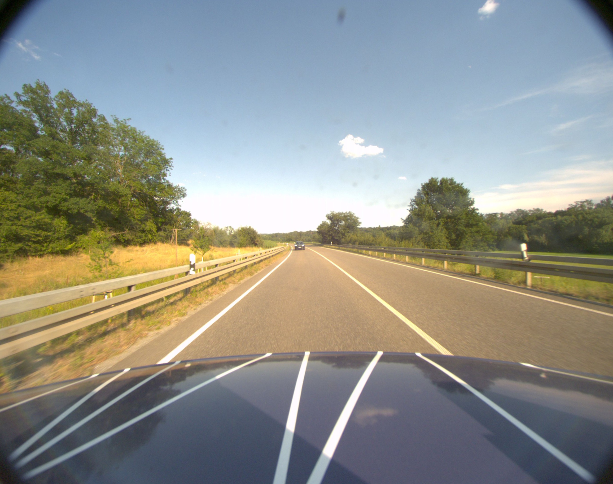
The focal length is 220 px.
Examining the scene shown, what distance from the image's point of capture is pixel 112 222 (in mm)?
34198

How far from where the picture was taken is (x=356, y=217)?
5516 cm

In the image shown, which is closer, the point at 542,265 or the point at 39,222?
the point at 542,265

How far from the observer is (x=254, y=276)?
10700 mm

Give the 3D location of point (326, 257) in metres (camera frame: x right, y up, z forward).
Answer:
(1.91, -1.29, 21.90)

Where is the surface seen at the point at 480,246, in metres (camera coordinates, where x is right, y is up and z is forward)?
(34.87, -0.51, 43.50)

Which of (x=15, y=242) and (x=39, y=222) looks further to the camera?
(x=39, y=222)

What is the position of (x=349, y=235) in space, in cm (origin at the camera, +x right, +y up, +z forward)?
(1009, 214, 5226)

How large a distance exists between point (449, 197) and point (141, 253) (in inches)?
2292

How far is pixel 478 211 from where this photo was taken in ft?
153

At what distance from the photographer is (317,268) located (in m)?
13.2

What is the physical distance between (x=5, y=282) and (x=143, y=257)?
12.8 metres

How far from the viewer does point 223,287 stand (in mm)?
8013

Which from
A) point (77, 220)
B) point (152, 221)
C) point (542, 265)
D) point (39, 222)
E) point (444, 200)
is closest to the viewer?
point (542, 265)

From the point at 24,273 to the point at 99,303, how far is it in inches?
1010

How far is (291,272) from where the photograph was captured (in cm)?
1170

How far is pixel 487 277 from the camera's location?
31.6 ft

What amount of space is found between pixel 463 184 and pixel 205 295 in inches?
2364

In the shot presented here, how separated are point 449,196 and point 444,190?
2943 mm

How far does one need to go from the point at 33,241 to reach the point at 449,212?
6474 cm

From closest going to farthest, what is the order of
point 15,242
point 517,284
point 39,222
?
point 517,284, point 15,242, point 39,222

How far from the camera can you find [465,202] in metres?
46.8
